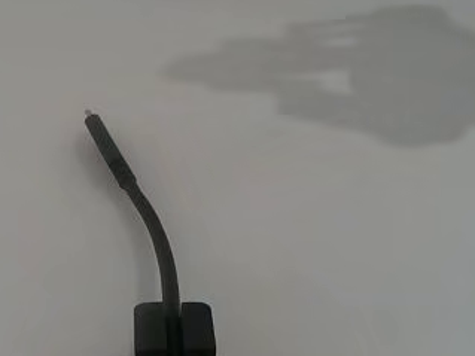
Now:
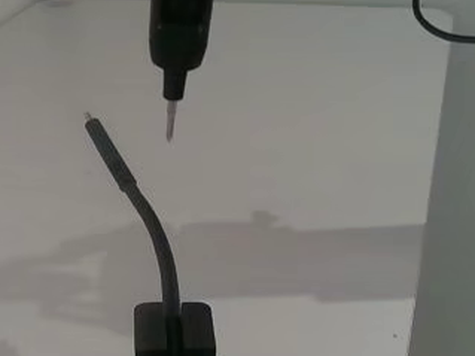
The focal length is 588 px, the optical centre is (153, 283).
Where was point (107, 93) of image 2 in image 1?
out of view
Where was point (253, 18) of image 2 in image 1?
out of view
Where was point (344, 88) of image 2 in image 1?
out of view
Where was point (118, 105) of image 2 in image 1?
out of view
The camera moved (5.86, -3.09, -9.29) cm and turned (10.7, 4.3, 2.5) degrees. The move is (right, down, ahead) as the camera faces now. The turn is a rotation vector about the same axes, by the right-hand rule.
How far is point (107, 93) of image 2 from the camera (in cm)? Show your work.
Same point in image 1: out of view, so can't triangulate
Depth ≈ 60.3 cm
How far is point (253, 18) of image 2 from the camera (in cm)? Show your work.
Same point in image 1: out of view, so can't triangulate
Depth ≈ 70.9 cm
